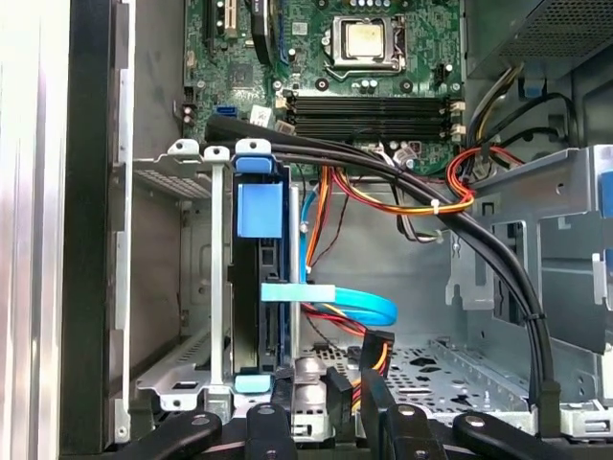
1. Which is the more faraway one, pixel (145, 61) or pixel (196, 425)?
Pixel (145, 61)
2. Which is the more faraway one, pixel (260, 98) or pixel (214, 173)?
Pixel (260, 98)
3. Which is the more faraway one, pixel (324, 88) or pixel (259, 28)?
Pixel (324, 88)
